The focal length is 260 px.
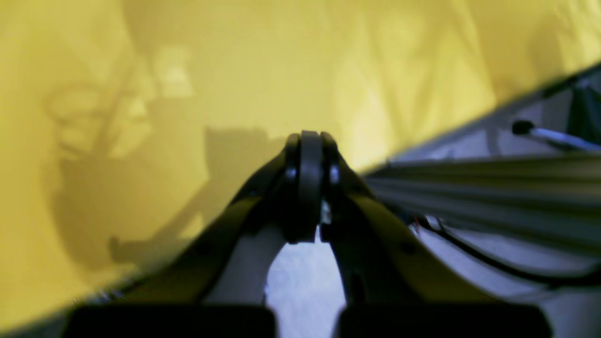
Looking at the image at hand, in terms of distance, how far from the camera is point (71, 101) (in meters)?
0.146

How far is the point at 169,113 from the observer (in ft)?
0.509

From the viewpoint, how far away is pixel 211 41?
6.24 inches

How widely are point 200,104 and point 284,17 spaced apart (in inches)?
3.04

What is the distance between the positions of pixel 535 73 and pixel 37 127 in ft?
1.153

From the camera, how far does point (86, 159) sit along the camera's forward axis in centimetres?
14.8

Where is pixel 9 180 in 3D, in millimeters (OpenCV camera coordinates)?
(-169, 5, 142)

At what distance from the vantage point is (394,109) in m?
0.184

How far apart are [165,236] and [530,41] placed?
1.024 feet

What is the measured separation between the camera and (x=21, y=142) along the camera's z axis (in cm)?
14.2

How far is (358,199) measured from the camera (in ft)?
0.281

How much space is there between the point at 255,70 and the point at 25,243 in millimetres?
169

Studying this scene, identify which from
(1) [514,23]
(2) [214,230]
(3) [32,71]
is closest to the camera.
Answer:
(2) [214,230]

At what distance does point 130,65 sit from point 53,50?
0.042 metres

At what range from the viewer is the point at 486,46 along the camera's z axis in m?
0.197

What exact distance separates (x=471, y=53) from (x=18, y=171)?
1.018ft

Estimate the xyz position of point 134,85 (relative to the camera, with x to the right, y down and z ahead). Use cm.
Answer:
(-10.3, -5.2, 15.2)

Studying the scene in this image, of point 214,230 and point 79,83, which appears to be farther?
point 79,83

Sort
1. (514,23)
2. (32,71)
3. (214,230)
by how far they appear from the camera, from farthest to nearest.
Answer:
(514,23) > (32,71) > (214,230)

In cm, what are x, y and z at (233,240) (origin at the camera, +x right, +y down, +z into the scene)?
(-1.9, 1.8, 6.8)

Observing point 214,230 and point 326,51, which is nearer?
point 214,230

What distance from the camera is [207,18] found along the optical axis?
0.157 m
